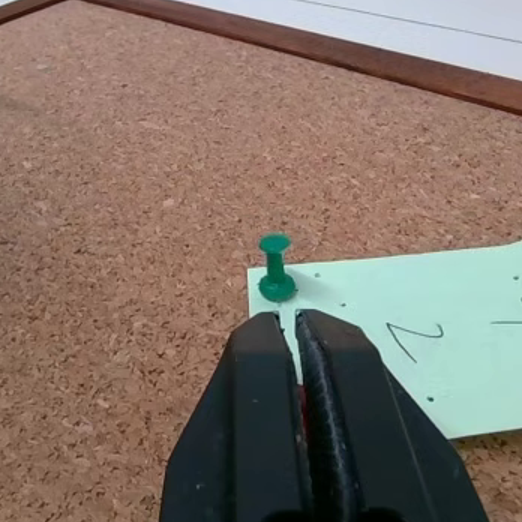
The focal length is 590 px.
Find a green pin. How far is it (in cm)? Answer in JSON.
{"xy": [278, 285], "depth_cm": 12.6}
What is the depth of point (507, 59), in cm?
22.5
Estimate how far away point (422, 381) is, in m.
0.105
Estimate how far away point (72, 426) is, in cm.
10.7
